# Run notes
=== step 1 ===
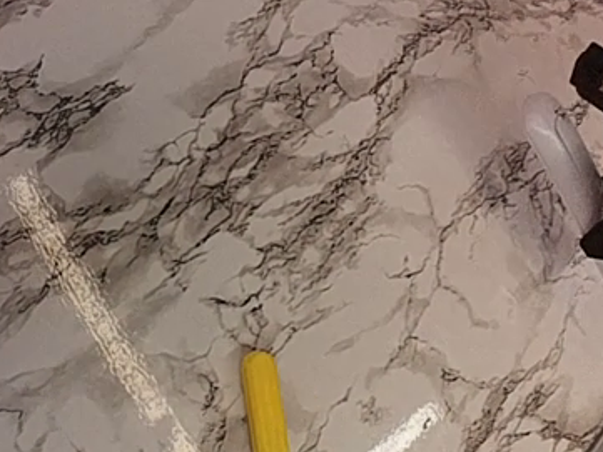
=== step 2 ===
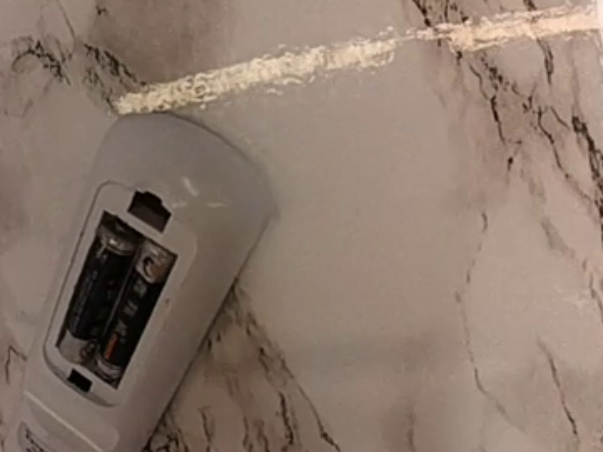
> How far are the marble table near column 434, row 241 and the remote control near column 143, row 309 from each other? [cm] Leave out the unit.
7.3
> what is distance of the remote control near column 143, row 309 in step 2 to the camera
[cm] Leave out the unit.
13.3
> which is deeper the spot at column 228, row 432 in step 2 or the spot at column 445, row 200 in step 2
spot at column 228, row 432 in step 2
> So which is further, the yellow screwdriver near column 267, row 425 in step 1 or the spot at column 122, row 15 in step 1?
spot at column 122, row 15 in step 1
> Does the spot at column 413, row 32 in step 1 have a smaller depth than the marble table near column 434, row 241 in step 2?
No.
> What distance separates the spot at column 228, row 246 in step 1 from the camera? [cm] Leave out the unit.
31.1
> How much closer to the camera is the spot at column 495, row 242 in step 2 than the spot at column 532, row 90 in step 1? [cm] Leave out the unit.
31.7
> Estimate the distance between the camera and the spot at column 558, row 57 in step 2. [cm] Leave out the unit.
11.7
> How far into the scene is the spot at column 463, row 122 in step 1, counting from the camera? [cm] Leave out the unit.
40.4
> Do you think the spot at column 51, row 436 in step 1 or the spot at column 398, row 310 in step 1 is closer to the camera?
spot at column 51, row 436 in step 1
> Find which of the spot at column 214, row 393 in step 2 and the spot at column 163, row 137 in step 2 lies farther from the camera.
spot at column 214, row 393 in step 2
